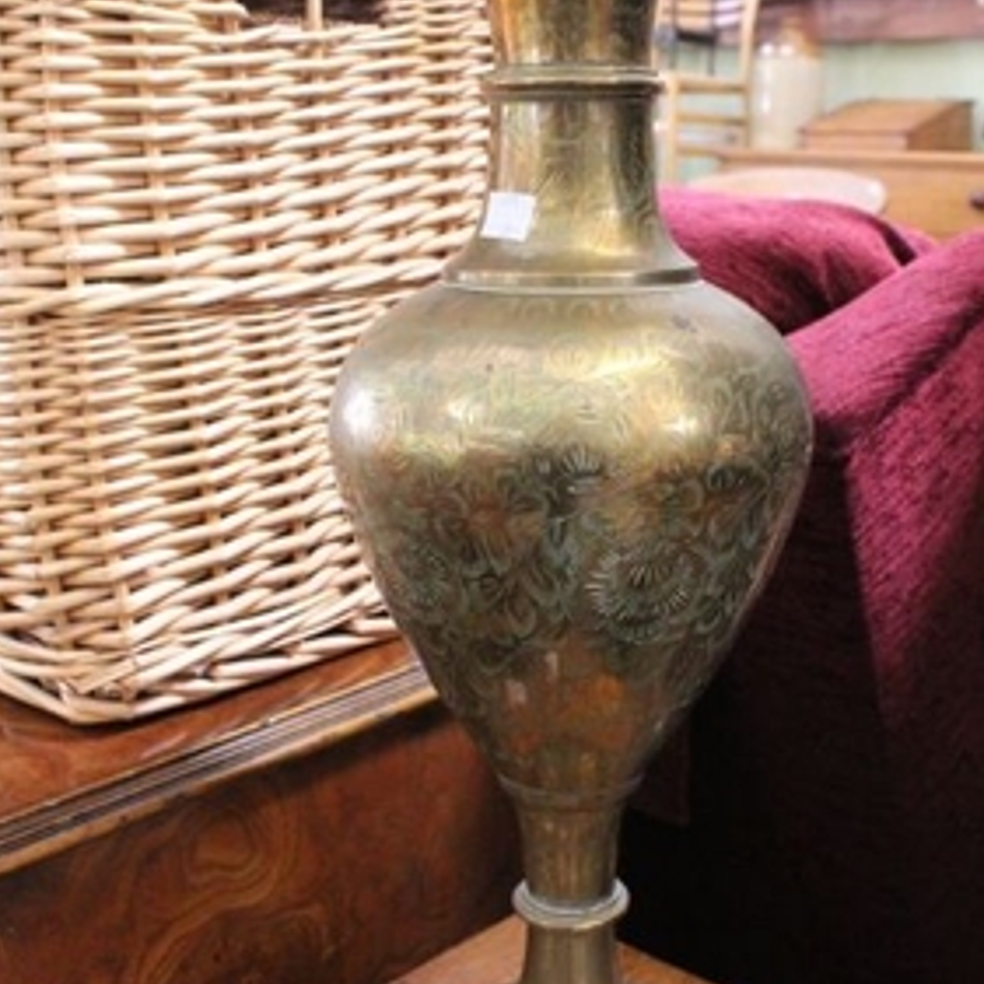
The spot at pixel (852, 639) appears at a camera distance of 1125 millimeters.
The woven wicker basket at (187, 267) appears at a camera distance of 1094 millimeters.
Of the vase neck at (572, 183) and the spot at pixel (152, 782), the more distant from the viewpoint is the spot at pixel (152, 782).
The distance separating the large brass vase at (572, 484) and the vase neck at (572, 183) is roughly 132 millimeters.
